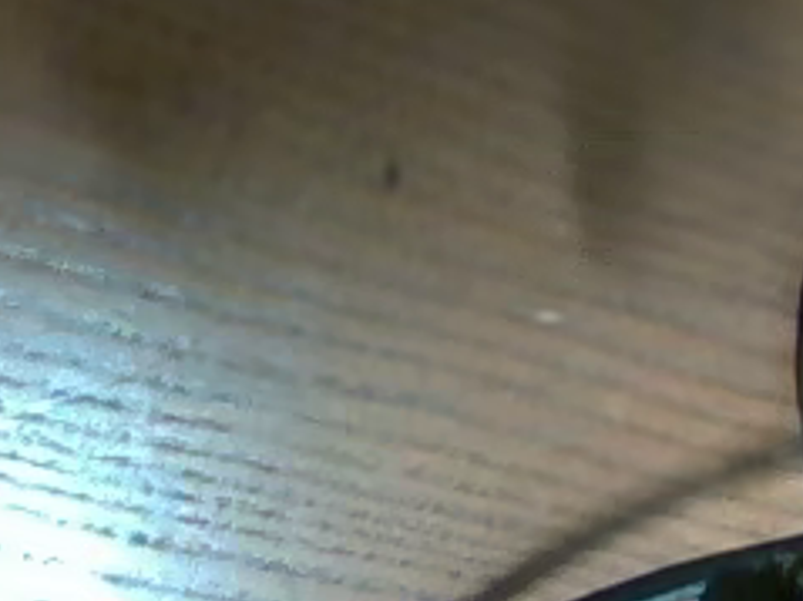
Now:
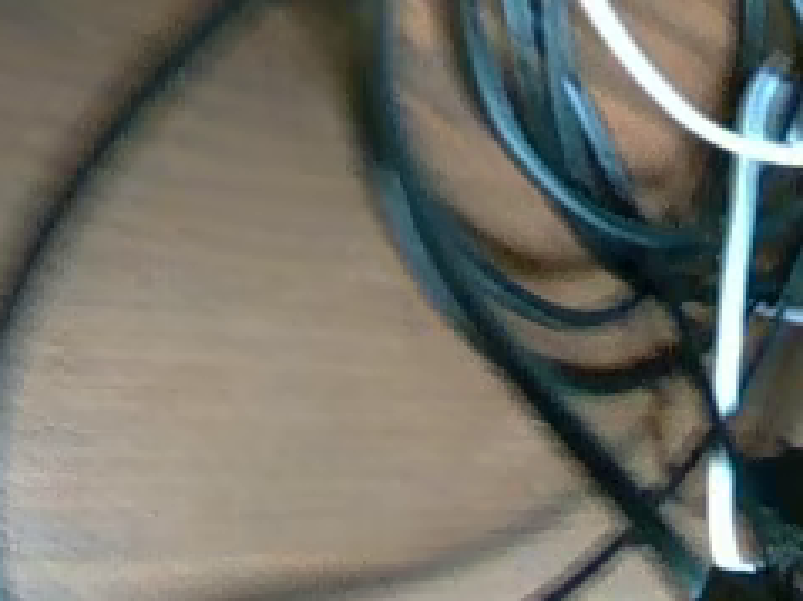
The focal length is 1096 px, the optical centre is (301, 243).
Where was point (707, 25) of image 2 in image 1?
out of view
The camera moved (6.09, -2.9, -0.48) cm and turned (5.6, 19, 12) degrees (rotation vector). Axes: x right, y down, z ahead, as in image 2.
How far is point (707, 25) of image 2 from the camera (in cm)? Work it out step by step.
Match in image 1: out of view, so can't triangulate
Depth: about 23.7 cm
